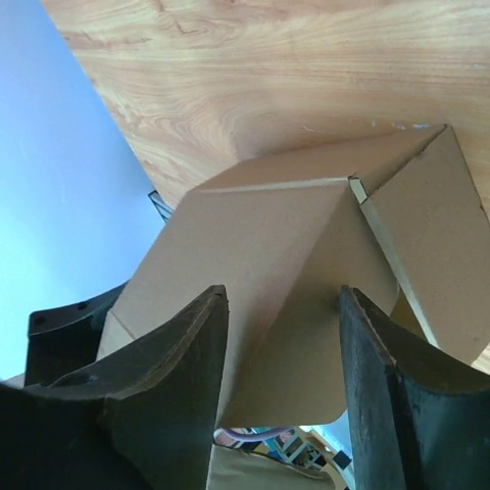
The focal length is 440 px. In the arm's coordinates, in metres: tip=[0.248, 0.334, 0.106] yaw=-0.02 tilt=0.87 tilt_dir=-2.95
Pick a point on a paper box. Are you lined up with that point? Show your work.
Paper box: at (357, 213)
Spot straight below the gripper: (266, 293)
Offset right in the image ≈ 0.001 m
Offset up in the image ≈ 0.008 m
Image right, in the arm's axes = (cos(yaw), sin(yaw)) = (cos(-0.02), sin(-0.02)) = (1.000, -0.020)
Image up, in the arm's axes = (-sin(yaw), cos(yaw)) = (0.020, 1.000)
Move = offset right * image right + offset up * image up = 0.001 * (1.000, -0.020) + 0.008 * (0.020, 1.000) = (0.001, 0.008) m
Goal = tip + move = (0.248, 0.334) + (0.001, 0.008) = (0.249, 0.342) m
Distance to move = sqrt(0.001^2 + 0.008^2) = 0.008 m
Lined up (within 0.02 m)? 0.008 < 0.02, so yes
